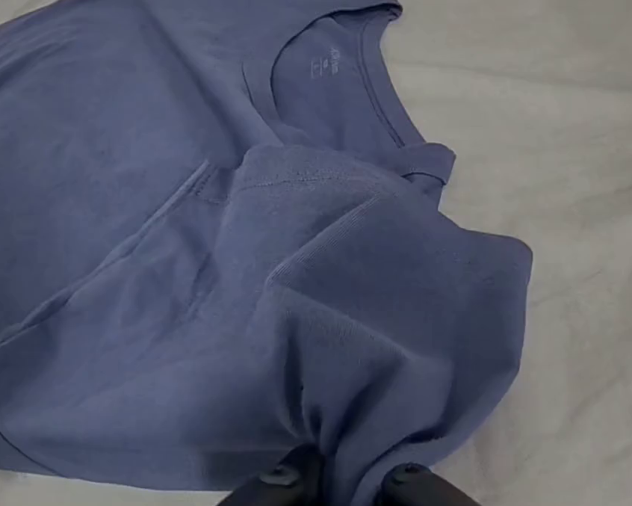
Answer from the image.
> Please estimate how far the spot at pixel [600, 452] lies from the spot at pixel [14, 230]. I need it in inches. Roughly is fine.
~12 inches
> How much distance separates the camera from the spot at pixel [561, 185]? I need it in inches. Roughly is fine.
~7 inches
> Could you estimate how far the spot at pixel [15, 7] is from the camera? I need it in inches. Roughly is fine.
~18 inches
> Estimate how far from the lens the spot at pixel [280, 190] is. I need it in inches. Roughly is fine.
~6 inches
> I'd like the distance from the camera to the spot at pixel [600, 452]. I need it in inches. Roughly is fine.
~5 inches
